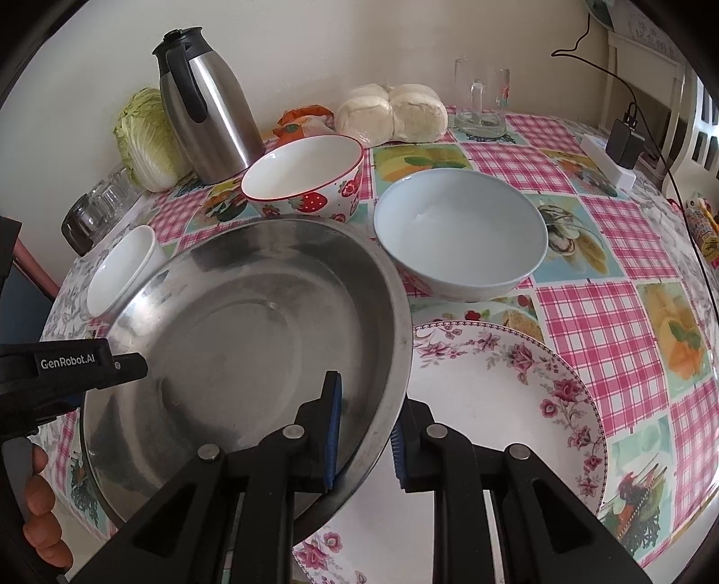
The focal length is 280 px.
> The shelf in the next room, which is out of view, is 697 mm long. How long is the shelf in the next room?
It is 697 mm long.
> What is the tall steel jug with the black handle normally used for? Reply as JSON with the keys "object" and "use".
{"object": "steel jug", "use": "holding and pouring drinks, often keeping them hot or cold"}
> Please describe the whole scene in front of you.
A table with a pink checked and food-patterned cloth stands against a pale wall. Bowls, a flowery plate and a shiny metal basin sit near the front, with a steel jug, a leafy vegetable and glassware further back. Two dark gripper jaws reach in from the bottom, with the metal basin between them.
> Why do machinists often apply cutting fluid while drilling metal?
Cutting fluid cools and lubricates the drill bit, which helps it cut cleanly and last longer.
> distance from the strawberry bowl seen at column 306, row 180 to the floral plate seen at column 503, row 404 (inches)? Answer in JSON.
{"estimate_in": 10.2}
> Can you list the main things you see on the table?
I see a large metal basin, several bowls, a floral plate, a steel jug, a cabbage, glass mugs and a white power strip.
